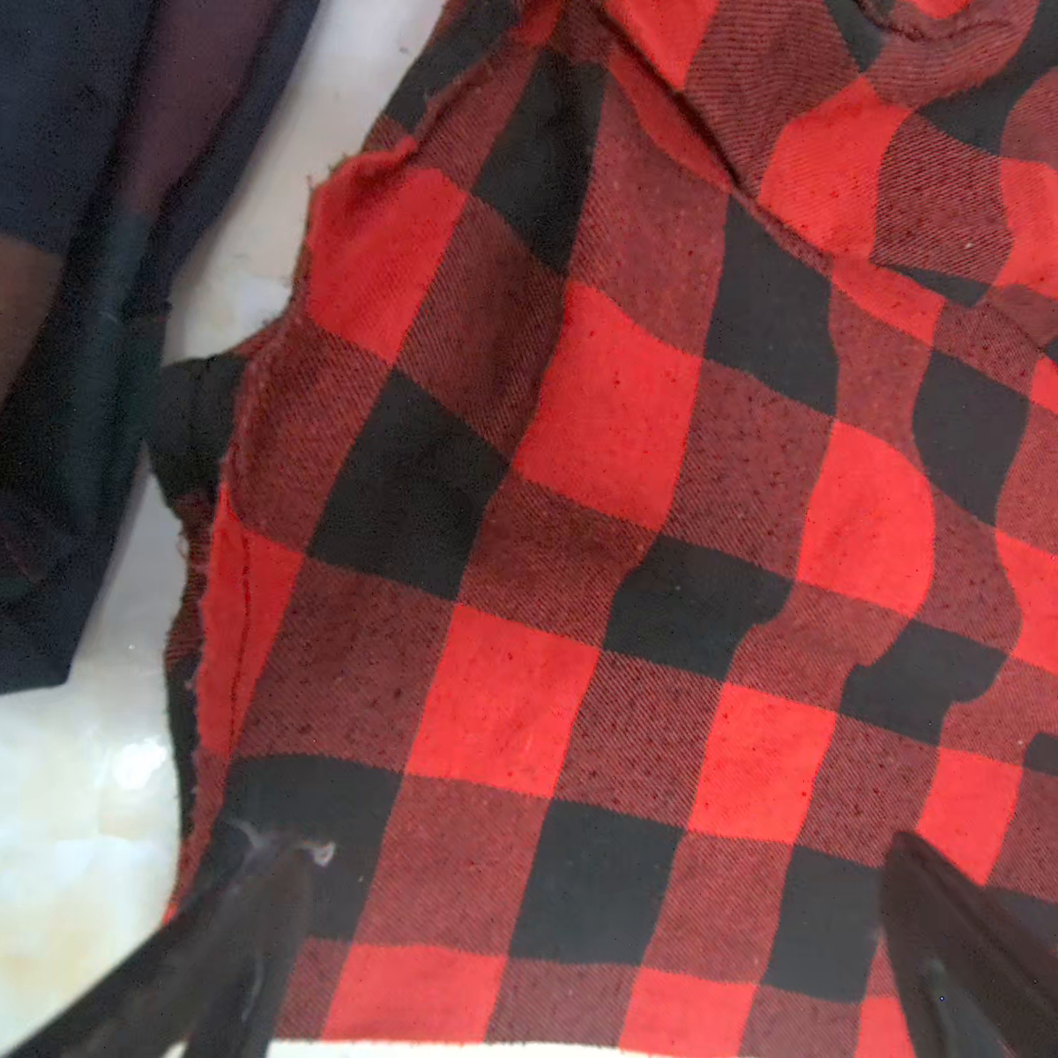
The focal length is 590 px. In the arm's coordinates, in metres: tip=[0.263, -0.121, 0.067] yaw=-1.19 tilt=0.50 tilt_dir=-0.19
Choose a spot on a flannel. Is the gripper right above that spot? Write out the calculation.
Flannel: at (841, 450)
Where the gripper would land: (521, 745)
Offset right in the image ~ 0.081 m
Offset up in the image ~ 0.067 m
Image right, in the arm's axes = (cos(yaw), sin(yaw)) = (cos(-1.19), sin(-1.19)) = (0.372, -0.928)
Image up, in the arm's axes = (-sin(yaw), cos(yaw)) = (0.928, 0.372)
Move = offset right * image right + offset up * image up = 0.081 * (0.372, -0.928) + 0.067 * (0.928, 0.372) = (0.092, -0.050) m
New position = tip + move = (0.263, -0.121) + (0.092, -0.050) = (0.355, -0.171) m
Distance to move = sqrt(0.092**2 + (-0.050)**2) = 0.105 m
Lined up (within 0.02 m)? 0.105 >= 0.02, so no
